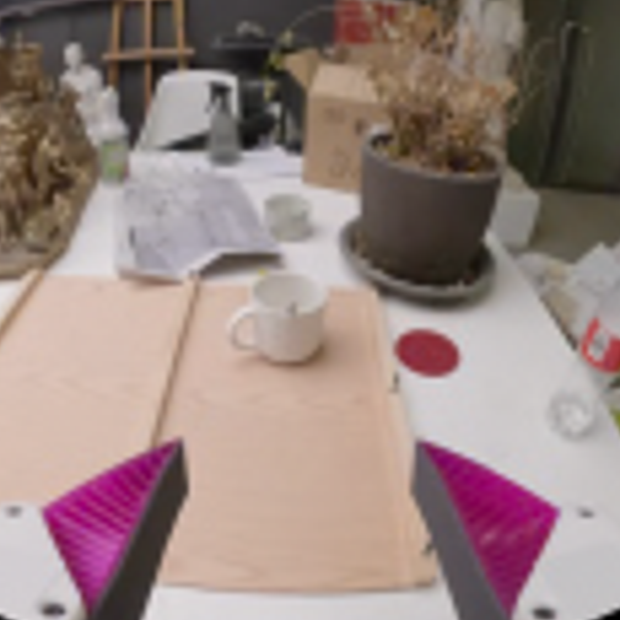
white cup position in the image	<283, 320>
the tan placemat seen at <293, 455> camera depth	47.6 cm
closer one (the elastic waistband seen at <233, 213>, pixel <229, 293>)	not in the image
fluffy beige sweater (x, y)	fluffy beige sweater not visible
